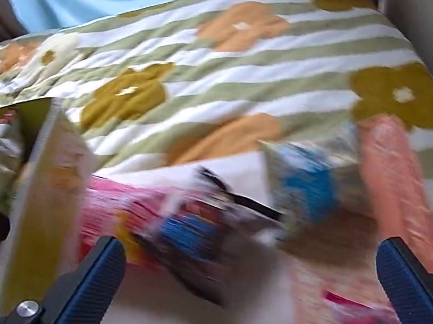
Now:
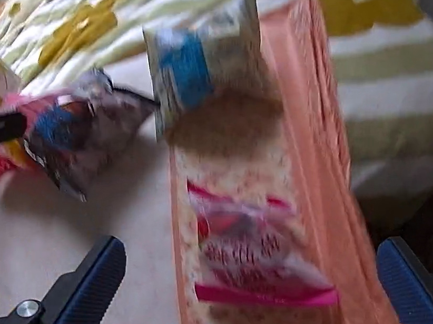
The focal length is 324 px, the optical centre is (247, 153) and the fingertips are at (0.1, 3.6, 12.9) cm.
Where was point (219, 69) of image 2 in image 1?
[341, 194]
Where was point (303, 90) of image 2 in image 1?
[398, 209]
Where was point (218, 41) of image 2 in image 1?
[342, 170]
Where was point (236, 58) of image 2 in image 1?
[355, 184]
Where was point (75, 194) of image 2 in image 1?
[206, 300]
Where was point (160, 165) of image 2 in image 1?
[279, 271]
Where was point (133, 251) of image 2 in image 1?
out of view
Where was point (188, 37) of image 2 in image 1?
[314, 162]
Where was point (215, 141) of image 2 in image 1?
[327, 251]
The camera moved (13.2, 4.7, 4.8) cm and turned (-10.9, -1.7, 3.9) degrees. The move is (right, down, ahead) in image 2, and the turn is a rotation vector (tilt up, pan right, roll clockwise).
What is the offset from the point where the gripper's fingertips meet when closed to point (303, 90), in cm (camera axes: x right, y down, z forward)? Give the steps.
Match in image 1: (398, 209)
Lens distortion: too large to triangulate
Estimated depth ≈ 30.1 cm
Right of the camera ≈ 5.3 cm
Down from the camera ≈ -6.0 cm
From the fingertips = (right, down, depth) - fingertips = (5.3, -6.0, 30.1) - (0.1, 3.6, 12.9) = (5.2, -9.6, 17.2) cm
Would closing now pinch that exact spot? no
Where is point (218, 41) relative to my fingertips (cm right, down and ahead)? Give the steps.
Match in image 1: (342, 170)
Lens distortion: small
Without the rotation = (342, 170) rotated by (10.9, 1.7, -3.9) degrees = (352, 101)
Shift in x = 352 - 218 = 134 px
Pixels from centre = 352 - 247 = 105 px
Depth = (focal length * move right - pixels from centre * move ahead) / shift = (324 * 13.2 - 105 * 4.8) / 134 = (4276.8 - 504) / 134 = 3772.8 / 134 = 28.2 cm
Right of the camera ≈ -2.7 cm
Down from the camera ≈ -10.2 cm
From the fingertips = (right, down, depth) - fingertips = (-2.7, -10.2, 28.2) - (0.1, 3.6, 12.9) = (-2.8, -13.8, 15.3) cm
Would closing now pinch that exact spot? no
